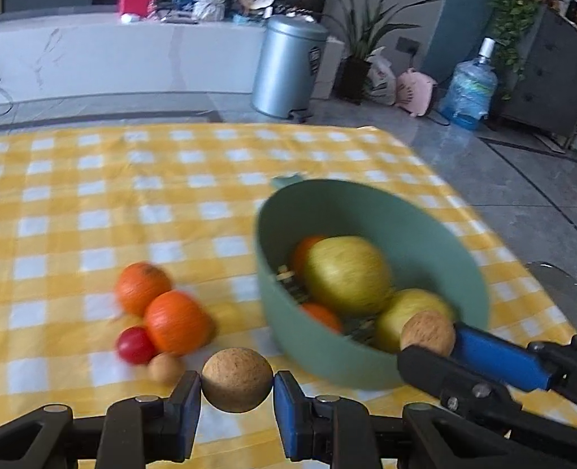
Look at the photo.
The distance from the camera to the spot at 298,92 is 165.9 cm.
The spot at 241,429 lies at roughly 26.2 cm from the camera.
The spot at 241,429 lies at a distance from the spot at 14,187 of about 35.6 cm.
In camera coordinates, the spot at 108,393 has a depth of 25.5 cm.
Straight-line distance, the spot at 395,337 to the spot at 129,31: 160.0 cm.
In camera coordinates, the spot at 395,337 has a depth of 31.1 cm.
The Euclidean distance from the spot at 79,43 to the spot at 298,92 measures 89.8 cm.
